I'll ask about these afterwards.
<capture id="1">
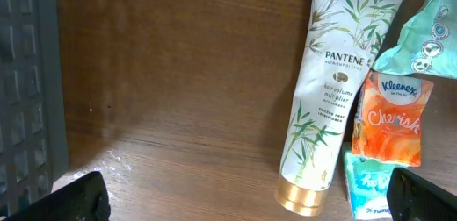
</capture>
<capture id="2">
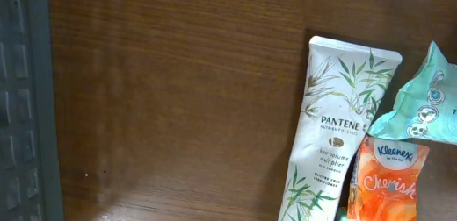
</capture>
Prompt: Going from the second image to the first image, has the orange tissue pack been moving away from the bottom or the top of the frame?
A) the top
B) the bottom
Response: B

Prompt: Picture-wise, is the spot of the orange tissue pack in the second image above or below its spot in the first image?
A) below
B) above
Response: A

